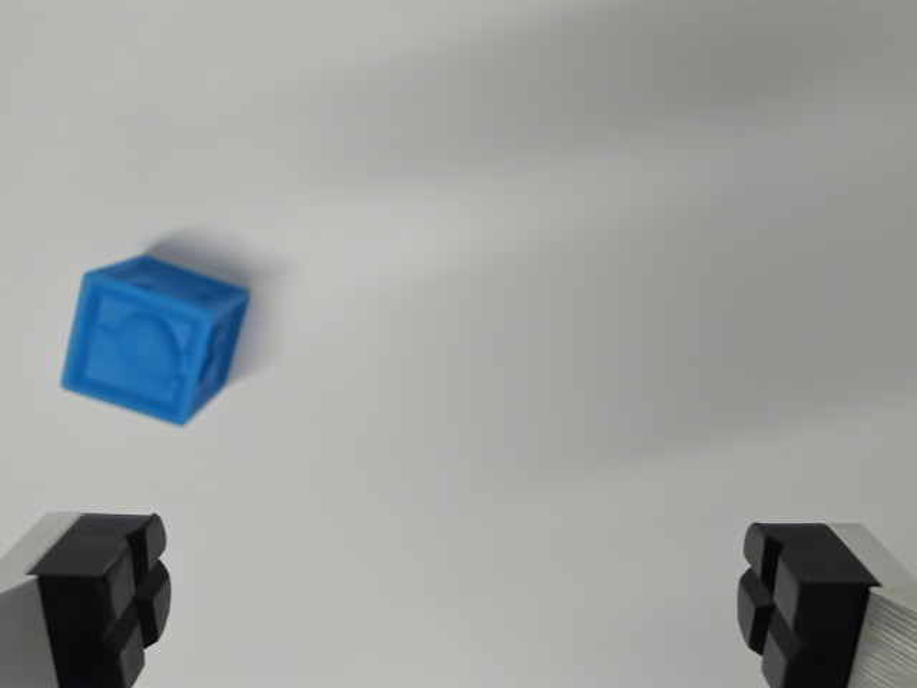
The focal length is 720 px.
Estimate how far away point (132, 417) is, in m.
0.370
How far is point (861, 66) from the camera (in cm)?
32.2
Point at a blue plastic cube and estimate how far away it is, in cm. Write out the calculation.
Location: (158, 326)
Edges: (76, 313), (230, 361)
Apparent size = √((230 - 76)² + (361 - 313)²) = 161 px
Actual size ≈ 7.0 cm
Distance from the camera = focal length × actual size / apparent size = 720 × 7.0 / 161 = 31.3 cm
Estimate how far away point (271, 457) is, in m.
0.375
